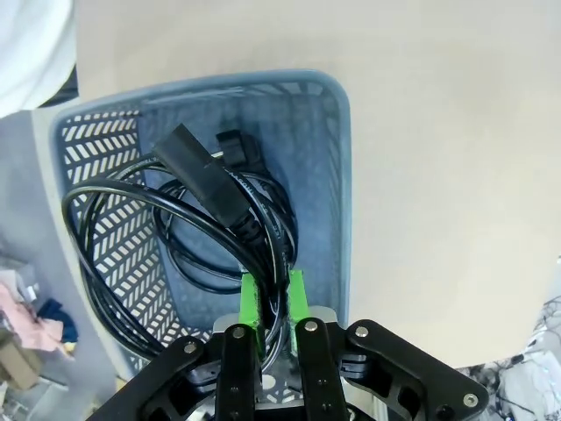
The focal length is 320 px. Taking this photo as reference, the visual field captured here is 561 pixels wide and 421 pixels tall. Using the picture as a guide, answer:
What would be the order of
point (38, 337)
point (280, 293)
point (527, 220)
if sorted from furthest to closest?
point (38, 337) > point (527, 220) > point (280, 293)

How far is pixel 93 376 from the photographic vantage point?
6.930ft

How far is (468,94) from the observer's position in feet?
0.853

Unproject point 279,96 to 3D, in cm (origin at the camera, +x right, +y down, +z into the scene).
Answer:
(-0.3, -11.1, 28.5)

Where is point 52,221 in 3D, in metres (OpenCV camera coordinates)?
(-1.365, 0.036, 1.538)

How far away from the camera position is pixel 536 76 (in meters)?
0.236

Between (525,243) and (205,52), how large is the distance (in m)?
0.420

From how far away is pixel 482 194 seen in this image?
0.294 m

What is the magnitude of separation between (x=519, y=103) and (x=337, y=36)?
203mm

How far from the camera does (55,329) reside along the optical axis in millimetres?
1775

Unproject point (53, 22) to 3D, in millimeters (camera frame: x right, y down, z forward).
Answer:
(-278, -235, 260)

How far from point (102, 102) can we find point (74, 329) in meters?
2.367

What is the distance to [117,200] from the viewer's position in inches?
11.20

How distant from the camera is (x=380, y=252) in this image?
335mm

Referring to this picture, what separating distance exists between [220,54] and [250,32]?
0.037m

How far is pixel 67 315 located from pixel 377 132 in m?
2.388

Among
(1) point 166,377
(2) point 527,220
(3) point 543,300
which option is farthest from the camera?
(3) point 543,300

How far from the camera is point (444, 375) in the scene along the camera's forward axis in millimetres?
78

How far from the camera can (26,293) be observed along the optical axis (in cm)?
167.3

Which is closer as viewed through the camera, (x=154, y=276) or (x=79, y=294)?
(x=154, y=276)

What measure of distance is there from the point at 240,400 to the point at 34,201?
2.069 metres

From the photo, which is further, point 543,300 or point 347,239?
point 543,300
